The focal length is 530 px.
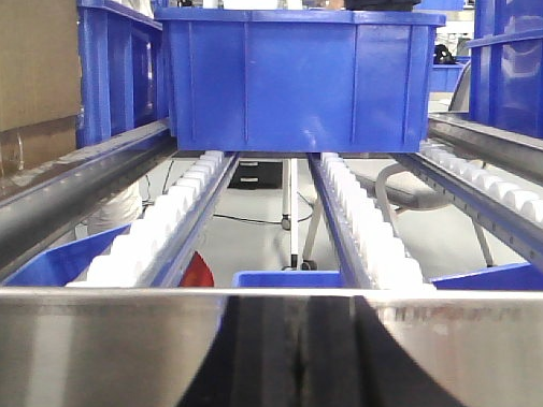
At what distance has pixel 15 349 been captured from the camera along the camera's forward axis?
0.177m

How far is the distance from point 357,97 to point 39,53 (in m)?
0.368

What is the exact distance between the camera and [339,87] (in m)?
0.655

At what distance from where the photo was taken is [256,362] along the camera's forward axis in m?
0.085

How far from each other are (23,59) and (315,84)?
343 mm

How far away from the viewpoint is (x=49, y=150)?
1.578 feet

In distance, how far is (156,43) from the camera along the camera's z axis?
0.891m

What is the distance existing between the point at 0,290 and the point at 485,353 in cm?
16.5

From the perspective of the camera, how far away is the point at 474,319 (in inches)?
7.18

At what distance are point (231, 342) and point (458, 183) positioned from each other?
505 mm

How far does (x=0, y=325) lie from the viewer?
181 mm

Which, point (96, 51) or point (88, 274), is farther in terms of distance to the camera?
point (96, 51)

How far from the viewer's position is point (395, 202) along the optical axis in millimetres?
1694

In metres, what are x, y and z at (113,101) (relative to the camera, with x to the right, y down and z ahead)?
(-0.196, -0.127, 0.664)

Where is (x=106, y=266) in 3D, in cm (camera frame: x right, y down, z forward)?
(-9.1, 3.5, 30.0)

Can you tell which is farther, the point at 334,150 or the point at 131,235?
the point at 334,150

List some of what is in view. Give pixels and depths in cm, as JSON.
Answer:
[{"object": "white rollers", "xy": [368, 215], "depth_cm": 41.2}]

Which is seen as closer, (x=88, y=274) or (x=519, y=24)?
(x=88, y=274)
